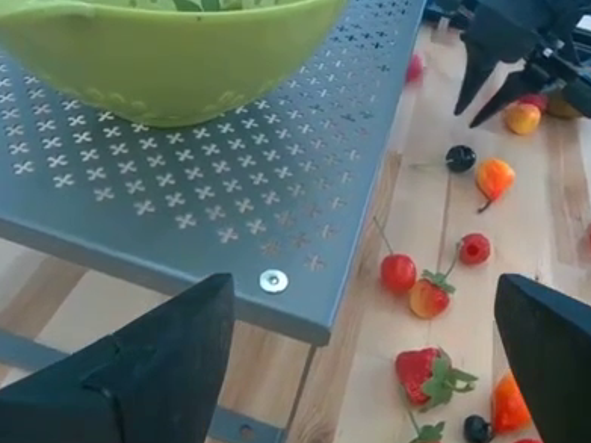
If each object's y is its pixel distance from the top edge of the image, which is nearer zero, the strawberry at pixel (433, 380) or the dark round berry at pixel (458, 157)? the dark round berry
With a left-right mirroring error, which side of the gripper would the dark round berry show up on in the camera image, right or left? left
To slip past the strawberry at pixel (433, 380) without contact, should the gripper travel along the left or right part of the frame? left
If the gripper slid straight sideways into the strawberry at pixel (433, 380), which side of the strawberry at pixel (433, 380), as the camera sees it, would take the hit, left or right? left
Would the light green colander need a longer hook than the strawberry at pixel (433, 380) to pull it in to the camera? no
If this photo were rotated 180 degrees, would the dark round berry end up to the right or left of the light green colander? left
